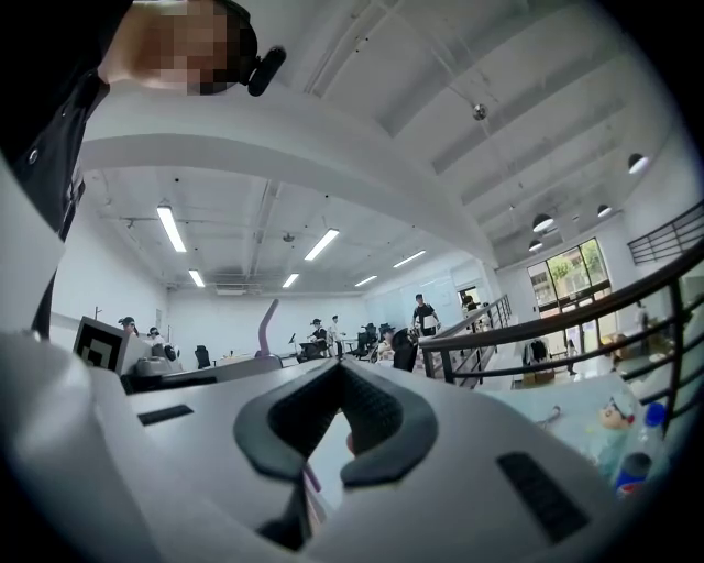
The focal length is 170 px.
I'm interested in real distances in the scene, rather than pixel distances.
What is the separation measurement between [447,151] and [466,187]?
55.17 inches

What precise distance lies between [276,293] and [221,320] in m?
2.117

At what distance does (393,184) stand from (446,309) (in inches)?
183.44

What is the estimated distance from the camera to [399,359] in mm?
1264

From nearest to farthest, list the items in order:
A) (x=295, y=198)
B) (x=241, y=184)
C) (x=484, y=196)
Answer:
(x=241, y=184), (x=295, y=198), (x=484, y=196)

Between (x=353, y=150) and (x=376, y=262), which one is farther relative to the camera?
(x=376, y=262)

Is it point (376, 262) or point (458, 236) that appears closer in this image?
point (458, 236)

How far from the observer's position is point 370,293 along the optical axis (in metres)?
6.437

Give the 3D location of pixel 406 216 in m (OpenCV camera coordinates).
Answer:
(0.609, -0.662, 1.579)

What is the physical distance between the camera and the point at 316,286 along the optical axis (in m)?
6.095

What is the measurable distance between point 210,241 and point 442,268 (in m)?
6.649

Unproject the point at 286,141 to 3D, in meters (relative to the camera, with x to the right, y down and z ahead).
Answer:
(-0.352, -0.821, 0.778)

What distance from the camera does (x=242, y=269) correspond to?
4943mm

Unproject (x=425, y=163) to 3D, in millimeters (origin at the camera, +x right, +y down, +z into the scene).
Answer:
(1505, -2258, 2631)

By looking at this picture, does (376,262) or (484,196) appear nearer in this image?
(484,196)

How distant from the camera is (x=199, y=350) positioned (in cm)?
394.6

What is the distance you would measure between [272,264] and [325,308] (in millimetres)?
2439

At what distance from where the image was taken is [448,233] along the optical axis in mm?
2121

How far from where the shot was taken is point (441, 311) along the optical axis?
4784mm

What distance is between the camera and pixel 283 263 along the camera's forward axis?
5.422 metres

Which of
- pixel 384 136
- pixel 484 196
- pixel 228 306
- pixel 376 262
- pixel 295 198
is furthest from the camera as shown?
pixel 376 262

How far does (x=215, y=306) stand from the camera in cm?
473.1

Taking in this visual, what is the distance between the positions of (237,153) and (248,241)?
3484 mm
